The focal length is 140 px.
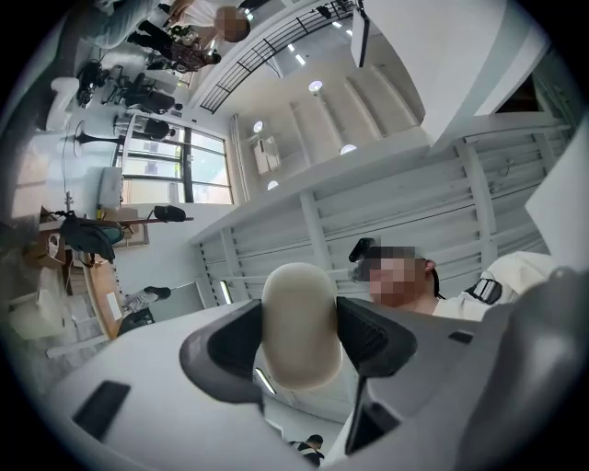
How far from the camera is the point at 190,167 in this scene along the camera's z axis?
4.116m

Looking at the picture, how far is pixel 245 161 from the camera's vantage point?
216.95 inches

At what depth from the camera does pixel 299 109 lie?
17.252ft

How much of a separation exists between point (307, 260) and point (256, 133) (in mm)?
6376

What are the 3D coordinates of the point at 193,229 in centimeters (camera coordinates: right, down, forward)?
(-327.6, -10.1, 382.0)

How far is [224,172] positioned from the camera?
215.70 inches

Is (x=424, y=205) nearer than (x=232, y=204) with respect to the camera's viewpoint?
Yes

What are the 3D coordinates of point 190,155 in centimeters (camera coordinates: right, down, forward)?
(-401.9, -288.7, 406.7)

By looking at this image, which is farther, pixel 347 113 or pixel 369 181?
pixel 347 113

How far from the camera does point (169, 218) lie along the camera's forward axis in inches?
36.91

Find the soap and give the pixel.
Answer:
(299, 322)

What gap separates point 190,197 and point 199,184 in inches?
29.05

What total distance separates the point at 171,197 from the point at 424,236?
19.706 ft

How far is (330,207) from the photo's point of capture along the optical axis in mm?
1718

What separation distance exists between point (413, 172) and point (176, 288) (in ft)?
18.166

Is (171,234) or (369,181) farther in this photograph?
(171,234)

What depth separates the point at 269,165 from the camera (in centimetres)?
534.2

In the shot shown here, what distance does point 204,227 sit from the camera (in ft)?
13.587
